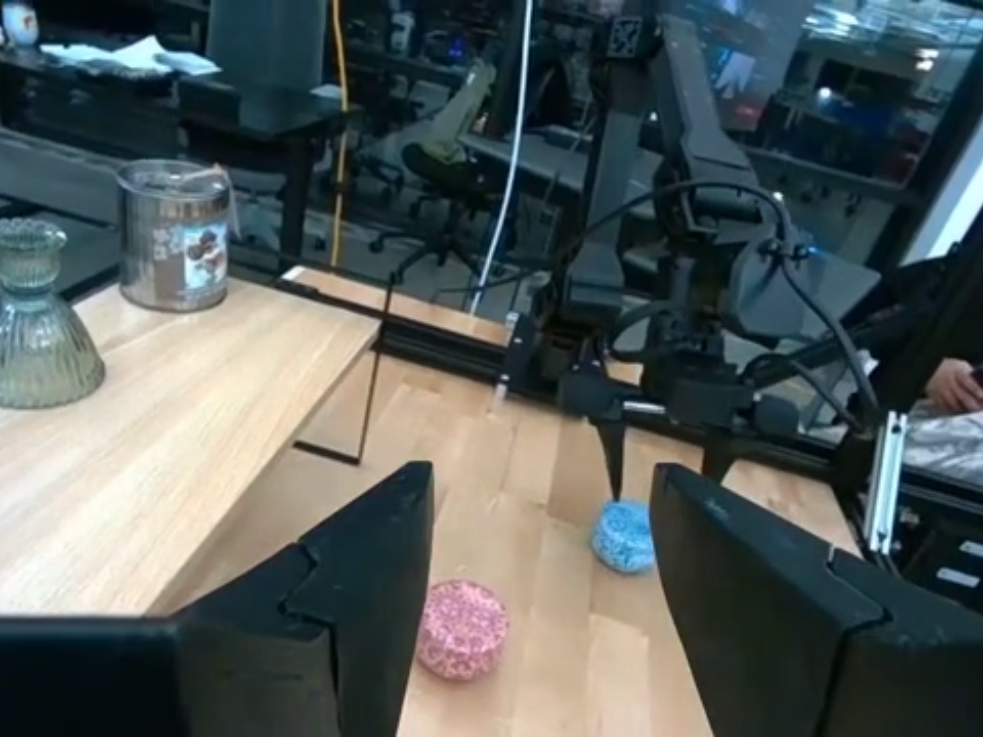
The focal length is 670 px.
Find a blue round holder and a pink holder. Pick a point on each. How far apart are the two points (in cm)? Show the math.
Blue round holder: pixel (621, 535), depth ~ 55.9 cm
Pink holder: pixel (465, 617), depth ~ 44.5 cm
Gap in the image plane ~ 13.2 cm
Depth gap = 55.9 - 44.5 = 11.4 cm
Straight-line distance = sqrt(gap in the image plane**2 + depth gap**2) = sqrt(13.2**2 + 11.4**2) = 17.4 cm
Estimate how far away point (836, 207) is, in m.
3.454
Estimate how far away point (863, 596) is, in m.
0.063
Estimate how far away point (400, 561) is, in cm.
8.0
